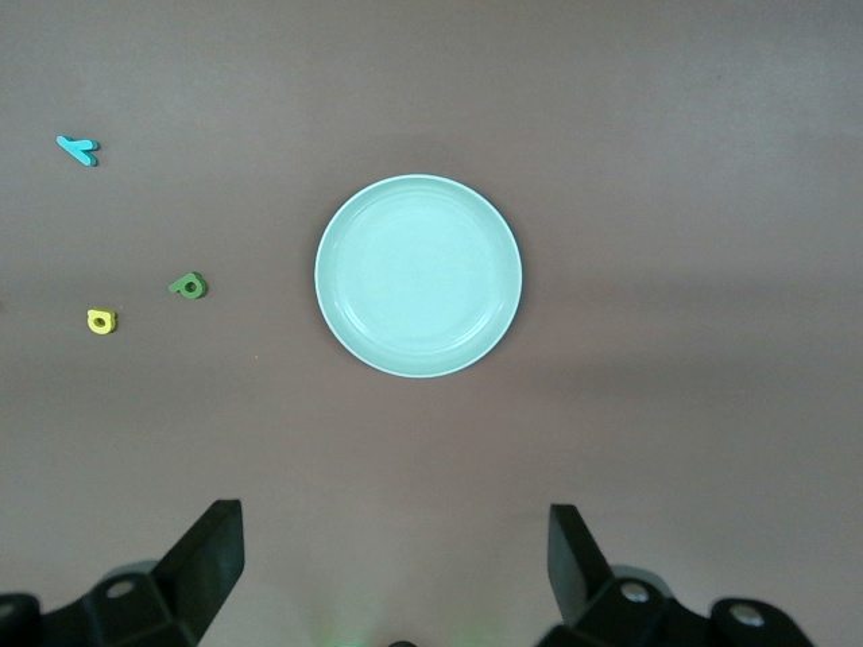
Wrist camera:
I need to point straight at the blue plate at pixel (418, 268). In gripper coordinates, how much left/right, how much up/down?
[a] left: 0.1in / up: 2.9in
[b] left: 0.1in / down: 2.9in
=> a
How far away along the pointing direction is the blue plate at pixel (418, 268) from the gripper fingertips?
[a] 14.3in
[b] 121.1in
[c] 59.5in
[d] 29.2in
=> a
